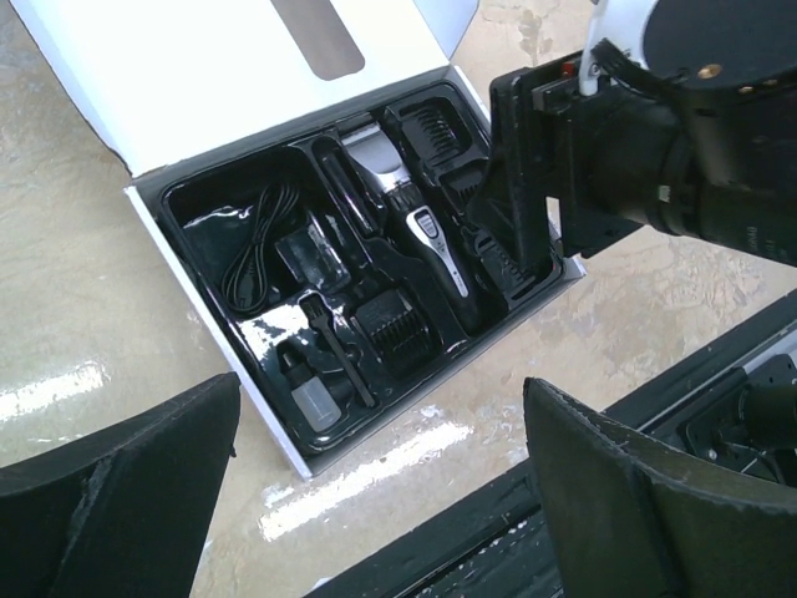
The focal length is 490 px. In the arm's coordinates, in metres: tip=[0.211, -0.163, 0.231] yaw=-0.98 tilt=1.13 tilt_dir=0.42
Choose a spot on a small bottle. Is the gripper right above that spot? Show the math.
Small bottle: pixel (314, 399)
Spot straight below the gripper: (296, 407)
Offset right in the picture ≈ 0.011 m
Offset up in the picture ≈ 0.006 m
Picture right, in the arm's axes = (cos(yaw), sin(yaw)) = (cos(-0.98), sin(-0.98)) = (0.557, -0.830)
Picture up, in the arm's axes = (-sin(yaw), cos(yaw)) = (0.830, 0.557)
Move = offset right * picture right + offset up * picture up = 0.011 * (0.557, -0.830) + 0.006 * (0.830, 0.557) = (0.011, -0.006) m
Goal = tip + move = (0.211, -0.163) + (0.011, -0.006) = (0.222, -0.169) m
Length of the move = sqrt(0.011^2 + (-0.006)^2) = 0.013 m
Lined up (within 0.02 m)? 0.013 < 0.02, so yes
